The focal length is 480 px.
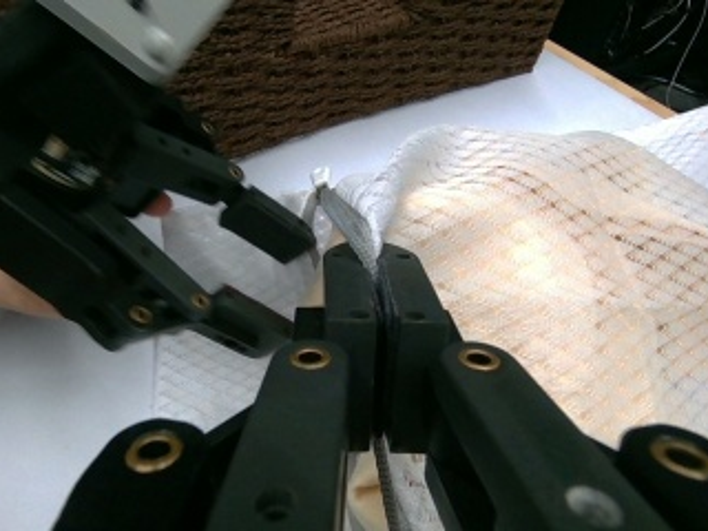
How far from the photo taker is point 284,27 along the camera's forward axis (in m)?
0.260

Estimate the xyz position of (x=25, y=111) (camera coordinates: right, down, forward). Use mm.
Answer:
(-88, -41, 123)

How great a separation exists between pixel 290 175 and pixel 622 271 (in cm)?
19.0

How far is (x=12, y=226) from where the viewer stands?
0.415 feet

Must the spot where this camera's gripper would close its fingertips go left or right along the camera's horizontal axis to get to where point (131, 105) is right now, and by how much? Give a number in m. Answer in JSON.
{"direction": "left", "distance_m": 0.060}

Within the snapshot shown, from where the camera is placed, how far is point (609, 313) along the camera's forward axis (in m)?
0.211

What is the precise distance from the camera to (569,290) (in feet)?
0.681

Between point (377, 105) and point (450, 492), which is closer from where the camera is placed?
point (450, 492)

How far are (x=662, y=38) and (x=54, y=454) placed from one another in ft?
6.260

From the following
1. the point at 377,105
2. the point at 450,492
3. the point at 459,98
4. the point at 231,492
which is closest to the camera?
the point at 231,492

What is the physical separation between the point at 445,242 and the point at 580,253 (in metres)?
0.063

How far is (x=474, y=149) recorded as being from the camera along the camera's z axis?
19.3 centimetres

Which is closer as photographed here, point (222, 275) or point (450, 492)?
point (450, 492)

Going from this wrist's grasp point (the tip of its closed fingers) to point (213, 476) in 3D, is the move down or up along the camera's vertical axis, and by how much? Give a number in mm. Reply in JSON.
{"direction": "down", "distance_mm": 20}

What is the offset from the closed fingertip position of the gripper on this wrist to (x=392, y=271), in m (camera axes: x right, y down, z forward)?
(0.006, -0.005, -0.015)

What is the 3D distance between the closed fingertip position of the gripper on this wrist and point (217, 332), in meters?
0.075

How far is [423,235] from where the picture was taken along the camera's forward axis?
0.186 metres

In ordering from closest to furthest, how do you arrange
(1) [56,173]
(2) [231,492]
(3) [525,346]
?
(2) [231,492], (1) [56,173], (3) [525,346]

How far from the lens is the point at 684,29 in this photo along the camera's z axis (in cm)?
154.7

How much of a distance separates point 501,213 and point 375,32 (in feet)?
0.528

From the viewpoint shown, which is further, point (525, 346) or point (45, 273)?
point (525, 346)

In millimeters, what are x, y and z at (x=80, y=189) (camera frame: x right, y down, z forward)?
(-80, -22, 136)

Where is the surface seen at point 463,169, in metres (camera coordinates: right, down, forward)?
(0.043, -0.038, 0.193)

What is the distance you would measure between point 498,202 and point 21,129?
0.549ft

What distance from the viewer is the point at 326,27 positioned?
27.4 centimetres

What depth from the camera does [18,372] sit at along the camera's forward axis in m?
0.209

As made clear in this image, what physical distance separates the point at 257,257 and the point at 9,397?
129 mm
